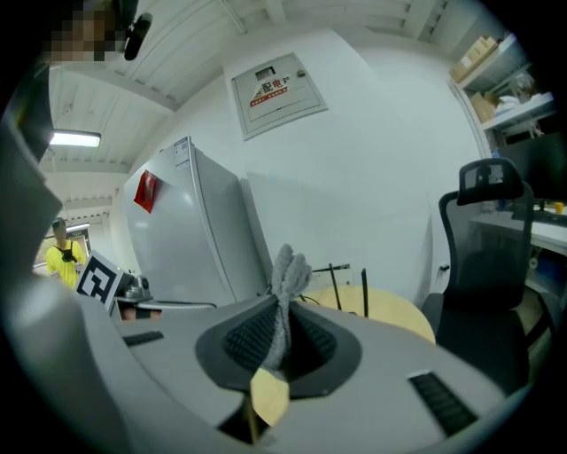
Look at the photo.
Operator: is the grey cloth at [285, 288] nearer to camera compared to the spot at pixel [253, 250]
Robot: Yep
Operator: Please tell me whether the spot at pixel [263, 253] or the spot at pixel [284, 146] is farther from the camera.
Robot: The spot at pixel [263, 253]
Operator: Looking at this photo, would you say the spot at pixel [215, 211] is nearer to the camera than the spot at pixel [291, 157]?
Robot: Yep
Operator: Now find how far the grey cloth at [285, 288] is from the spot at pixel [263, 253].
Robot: 891 millimetres
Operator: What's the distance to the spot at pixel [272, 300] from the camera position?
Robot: 95 millimetres
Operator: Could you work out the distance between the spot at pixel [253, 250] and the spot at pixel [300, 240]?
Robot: 378 millimetres
